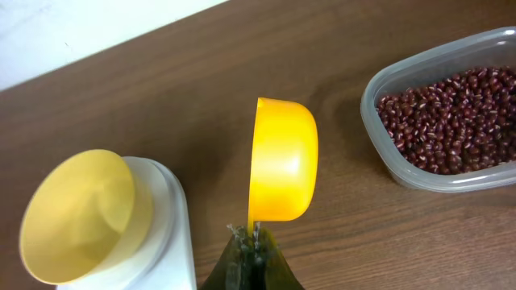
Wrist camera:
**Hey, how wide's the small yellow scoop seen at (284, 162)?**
roughly 1.0 in

